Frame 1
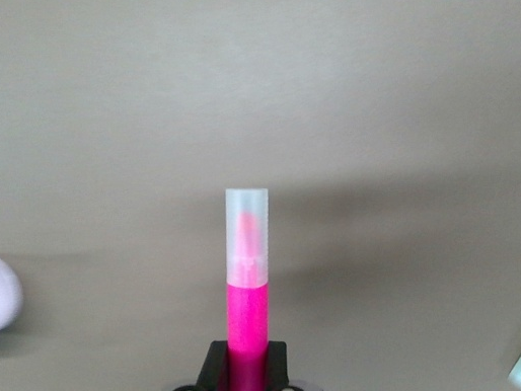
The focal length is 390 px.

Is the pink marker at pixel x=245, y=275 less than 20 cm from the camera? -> Yes.
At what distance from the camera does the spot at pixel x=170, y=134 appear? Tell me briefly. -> The spot at pixel x=170, y=134 sits 32.4 cm from the camera.
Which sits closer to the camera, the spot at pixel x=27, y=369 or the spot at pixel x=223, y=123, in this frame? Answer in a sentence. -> Of the two, the spot at pixel x=27, y=369 and the spot at pixel x=223, y=123, the one nearest the camera is the spot at pixel x=223, y=123.
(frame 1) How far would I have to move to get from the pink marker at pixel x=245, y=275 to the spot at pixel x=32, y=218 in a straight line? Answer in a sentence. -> As the crow flies, the pink marker at pixel x=245, y=275 to the spot at pixel x=32, y=218 is 27.8 cm.
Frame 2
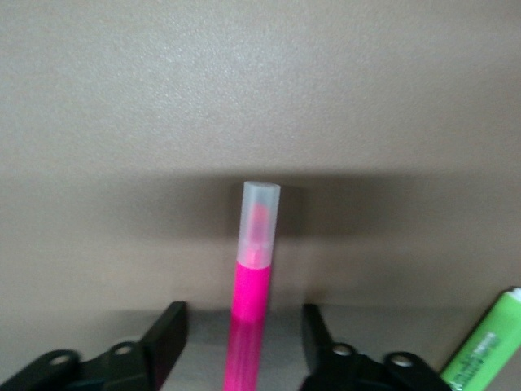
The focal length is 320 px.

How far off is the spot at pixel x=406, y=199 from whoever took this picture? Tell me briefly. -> The spot at pixel x=406, y=199 sits 13.9 cm from the camera.
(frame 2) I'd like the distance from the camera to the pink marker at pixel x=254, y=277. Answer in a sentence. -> The photo places the pink marker at pixel x=254, y=277 at a depth of 13.5 cm.
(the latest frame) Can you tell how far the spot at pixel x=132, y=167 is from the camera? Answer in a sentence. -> The camera sees the spot at pixel x=132, y=167 at a depth of 13.6 cm.
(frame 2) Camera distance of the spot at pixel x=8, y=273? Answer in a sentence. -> The distance from the camera to the spot at pixel x=8, y=273 is 14.6 cm.
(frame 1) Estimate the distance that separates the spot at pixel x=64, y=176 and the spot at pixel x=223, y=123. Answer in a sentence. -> The spot at pixel x=64, y=176 and the spot at pixel x=223, y=123 sit about 14.3 cm from each other.
